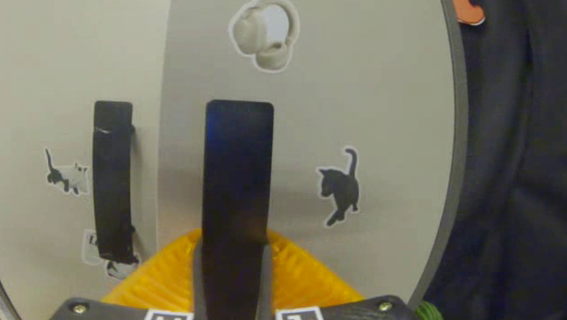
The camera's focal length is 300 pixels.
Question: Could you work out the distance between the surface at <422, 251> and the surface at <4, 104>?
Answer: About 44.8 cm

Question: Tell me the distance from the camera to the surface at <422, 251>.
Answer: About 25.2 cm

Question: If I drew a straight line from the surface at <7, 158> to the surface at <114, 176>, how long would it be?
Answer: About 15.0 cm

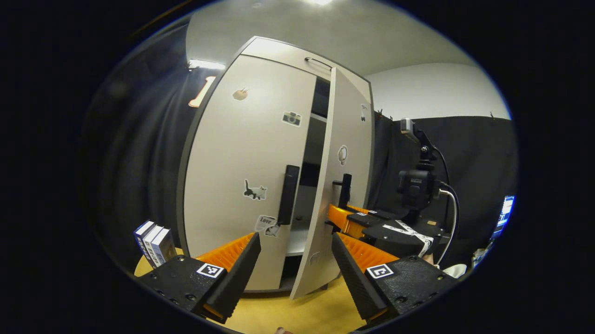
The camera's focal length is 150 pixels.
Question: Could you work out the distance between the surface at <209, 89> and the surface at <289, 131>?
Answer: About 23.1 cm

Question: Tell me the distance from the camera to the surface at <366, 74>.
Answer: About 155.1 cm

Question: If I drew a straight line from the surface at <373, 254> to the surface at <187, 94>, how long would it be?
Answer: About 115.0 cm

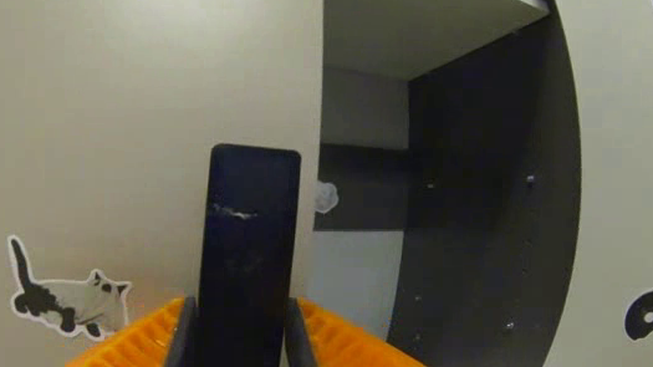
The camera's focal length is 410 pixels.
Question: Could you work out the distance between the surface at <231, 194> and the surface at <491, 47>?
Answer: About 37.5 cm

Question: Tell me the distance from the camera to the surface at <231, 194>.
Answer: About 12.5 cm

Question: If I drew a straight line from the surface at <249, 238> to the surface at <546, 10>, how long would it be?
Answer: About 34.2 cm

